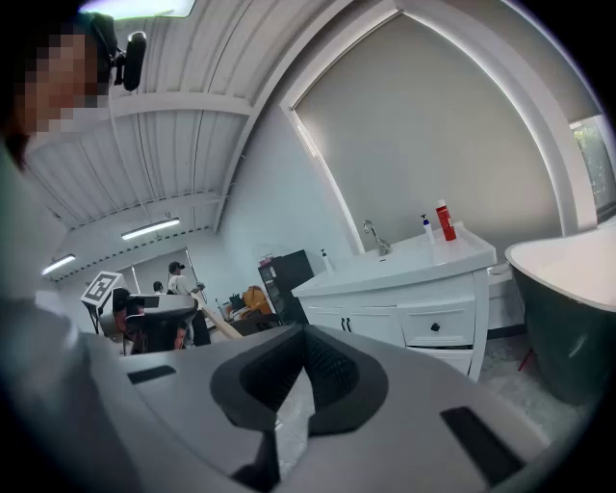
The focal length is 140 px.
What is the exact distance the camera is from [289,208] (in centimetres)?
153.2

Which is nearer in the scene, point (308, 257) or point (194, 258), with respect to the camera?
point (308, 257)

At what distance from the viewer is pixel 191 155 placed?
1.527m

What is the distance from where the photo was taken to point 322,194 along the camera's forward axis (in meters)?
1.199

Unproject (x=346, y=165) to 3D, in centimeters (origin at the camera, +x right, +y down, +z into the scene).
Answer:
(35.0, -73.9, 113.5)

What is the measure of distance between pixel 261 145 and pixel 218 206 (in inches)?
71.84

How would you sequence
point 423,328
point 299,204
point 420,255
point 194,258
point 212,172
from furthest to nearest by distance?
point 194,258
point 212,172
point 299,204
point 420,255
point 423,328

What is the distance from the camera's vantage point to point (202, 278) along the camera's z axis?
3.275m

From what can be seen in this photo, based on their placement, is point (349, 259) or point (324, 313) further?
point (349, 259)

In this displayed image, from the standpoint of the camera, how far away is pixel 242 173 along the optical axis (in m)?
2.067

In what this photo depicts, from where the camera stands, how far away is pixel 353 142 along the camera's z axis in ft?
3.353

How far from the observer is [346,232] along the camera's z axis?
1.174 m

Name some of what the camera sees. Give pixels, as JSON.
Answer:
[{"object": "tub", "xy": [568, 289]}]

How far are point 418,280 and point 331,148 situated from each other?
1293 millimetres

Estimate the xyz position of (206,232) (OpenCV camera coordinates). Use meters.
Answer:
(-2.791, -0.493, 3.581)

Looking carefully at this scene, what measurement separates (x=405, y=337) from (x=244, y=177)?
8.377ft

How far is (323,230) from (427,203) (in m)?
0.850

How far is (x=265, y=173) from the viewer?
167.0 cm
